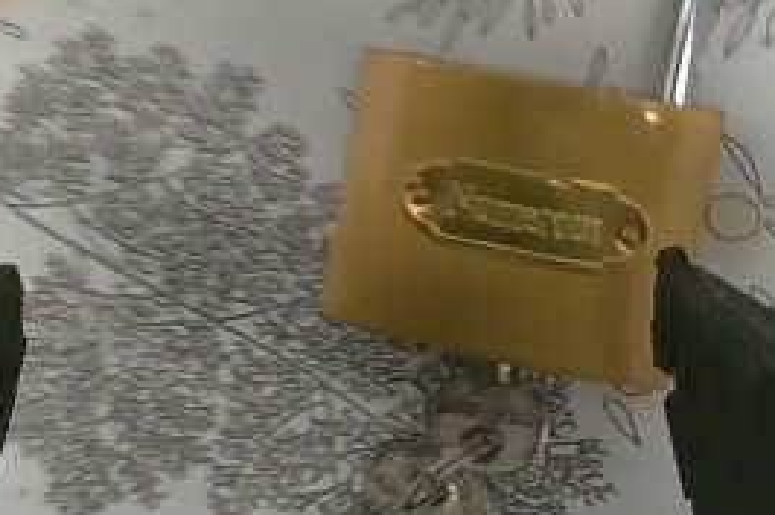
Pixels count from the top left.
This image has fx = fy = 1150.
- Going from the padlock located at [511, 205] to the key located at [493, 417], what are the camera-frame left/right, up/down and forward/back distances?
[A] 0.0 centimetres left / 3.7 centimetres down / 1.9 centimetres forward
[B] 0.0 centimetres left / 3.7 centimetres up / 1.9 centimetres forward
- A
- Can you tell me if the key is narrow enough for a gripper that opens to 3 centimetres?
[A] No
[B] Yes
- B
